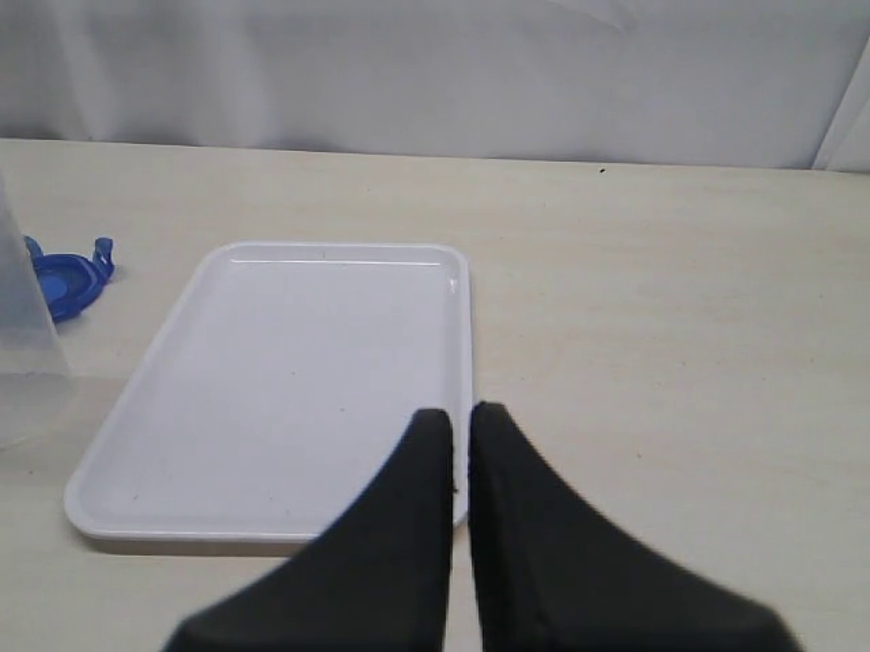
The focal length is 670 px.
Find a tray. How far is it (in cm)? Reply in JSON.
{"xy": [282, 379], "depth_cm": 41.5}
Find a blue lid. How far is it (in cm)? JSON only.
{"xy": [71, 279], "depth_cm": 50.2}
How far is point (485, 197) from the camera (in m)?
0.63
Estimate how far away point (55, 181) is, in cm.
66.6
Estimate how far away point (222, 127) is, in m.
0.74
